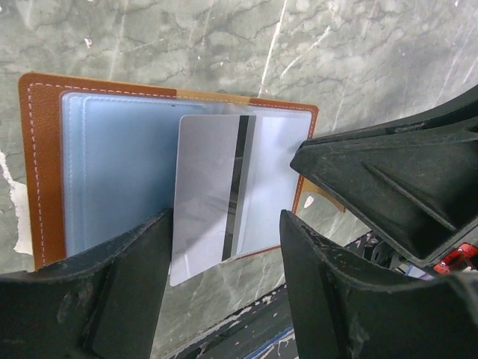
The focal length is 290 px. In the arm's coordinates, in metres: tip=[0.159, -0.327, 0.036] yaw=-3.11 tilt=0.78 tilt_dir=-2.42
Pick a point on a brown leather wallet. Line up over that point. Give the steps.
Brown leather wallet: at (42, 90)
Where the gripper would land: (223, 206)
Offset right in the picture ≈ -0.070 m
Offset up in the picture ≈ 0.066 m
Picture right, in the arm's axes = (cos(yaw), sin(yaw)) = (cos(-3.11), sin(-3.11)) = (-1.000, -0.032)
Picture up, in the arm's axes = (-sin(yaw), cos(yaw)) = (0.032, -1.000)
Move = offset right × picture right + offset up × picture up = -0.070 × (-1.000, -0.032) + 0.066 × (0.032, -1.000) = (0.072, -0.064) m
New position = tip + move = (0.159, -0.327) + (0.072, -0.064) = (0.231, -0.391) m
Length of the move = √(0.072² + (-0.064)²) = 0.096 m
Already lined up (within 0.02 m)? 0.096 ≥ 0.02, so no
